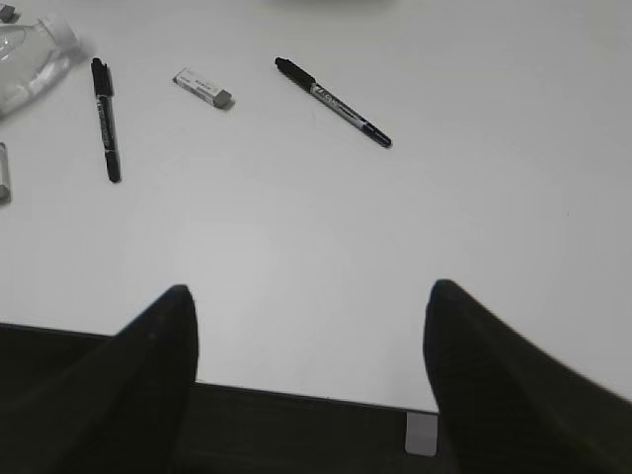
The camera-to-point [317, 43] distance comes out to 0.476 metres.
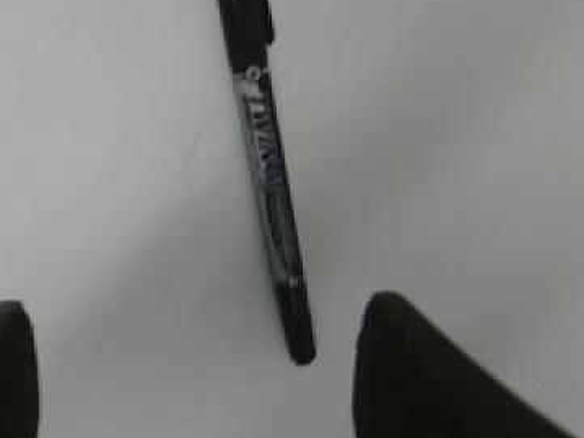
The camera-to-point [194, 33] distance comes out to 0.224 metres.
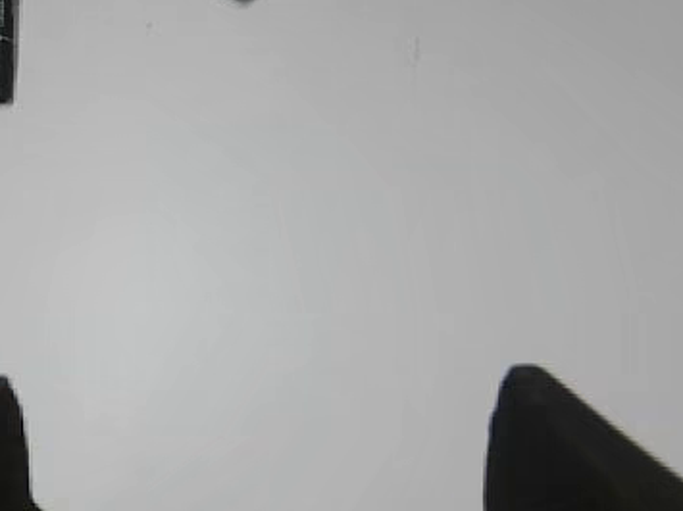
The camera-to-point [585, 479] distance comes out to 0.094 metres.
